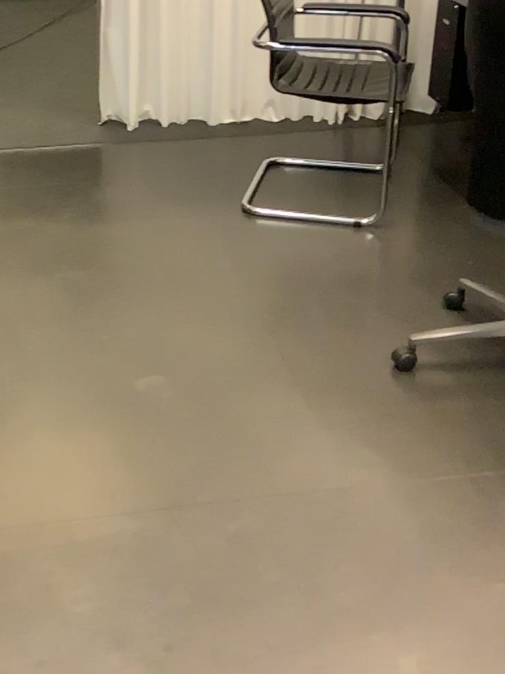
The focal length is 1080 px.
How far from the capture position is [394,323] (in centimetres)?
311

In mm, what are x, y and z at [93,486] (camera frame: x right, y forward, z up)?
(-351, 2416, -327)

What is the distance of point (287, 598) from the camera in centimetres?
214

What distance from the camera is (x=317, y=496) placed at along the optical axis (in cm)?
242

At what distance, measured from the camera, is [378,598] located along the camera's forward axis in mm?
2154

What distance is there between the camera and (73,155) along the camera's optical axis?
13.8ft

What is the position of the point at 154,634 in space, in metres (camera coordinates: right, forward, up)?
(-0.18, 2.04, -0.54)

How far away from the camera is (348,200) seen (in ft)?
12.7

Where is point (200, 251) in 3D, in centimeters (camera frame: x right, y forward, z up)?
(-17, 348, 27)

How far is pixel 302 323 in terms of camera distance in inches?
122

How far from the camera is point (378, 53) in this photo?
3926 mm

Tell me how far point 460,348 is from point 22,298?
4.11 feet

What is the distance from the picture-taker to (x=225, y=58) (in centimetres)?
447
